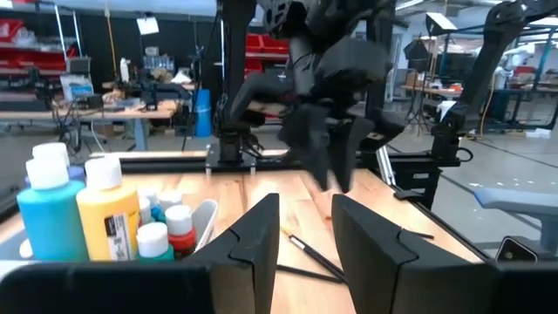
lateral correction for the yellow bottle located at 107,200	left
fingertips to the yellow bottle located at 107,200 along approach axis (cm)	12.1
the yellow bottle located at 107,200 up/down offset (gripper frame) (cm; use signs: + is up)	-6.1
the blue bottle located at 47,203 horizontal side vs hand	left
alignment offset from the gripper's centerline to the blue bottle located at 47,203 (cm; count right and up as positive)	(-21.2, -6.3)
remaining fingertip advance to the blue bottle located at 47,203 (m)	0.116
